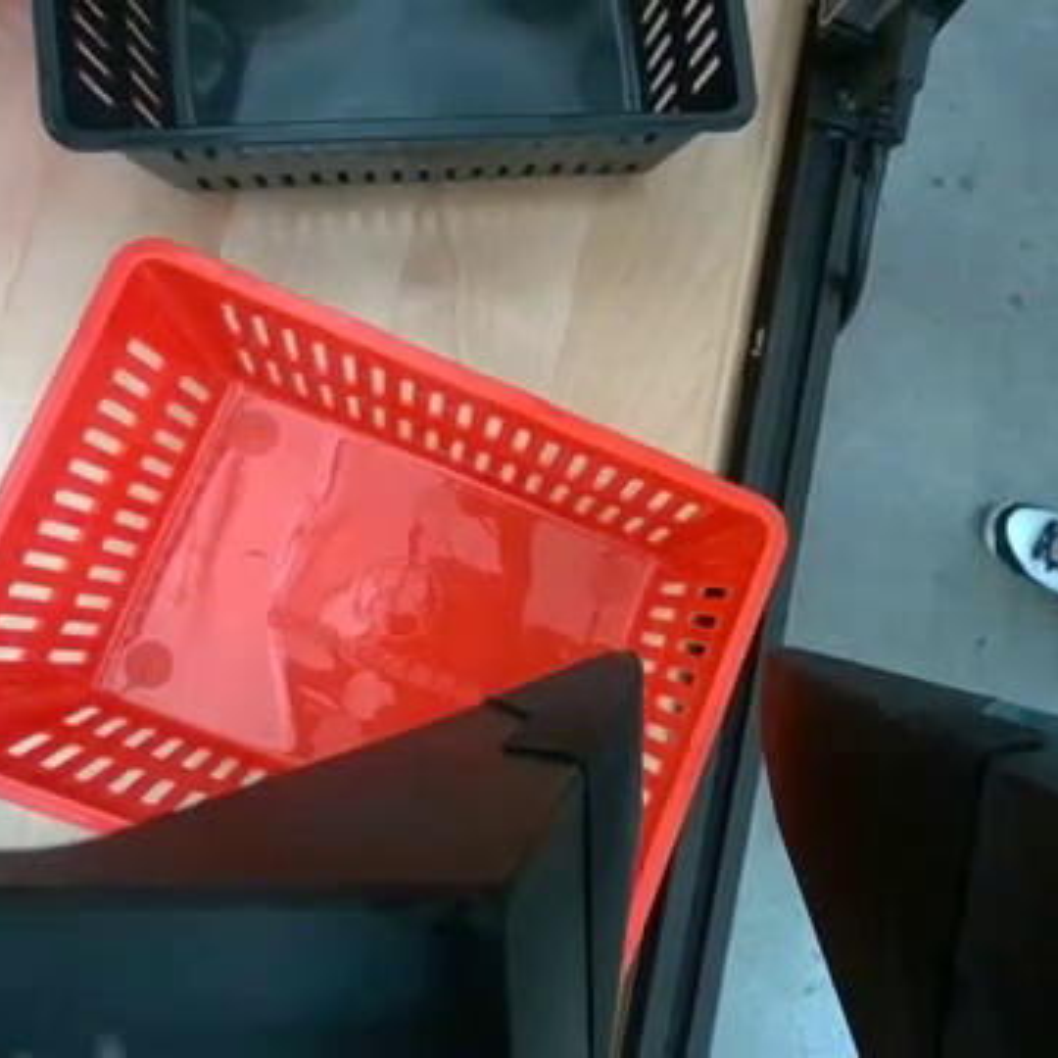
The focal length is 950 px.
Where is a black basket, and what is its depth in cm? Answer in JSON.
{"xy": [254, 92], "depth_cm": 26.3}
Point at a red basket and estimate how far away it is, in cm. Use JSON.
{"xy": [312, 539], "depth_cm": 25.5}
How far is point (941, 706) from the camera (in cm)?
7.4
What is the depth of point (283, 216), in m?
0.26
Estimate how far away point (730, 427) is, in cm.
28.4
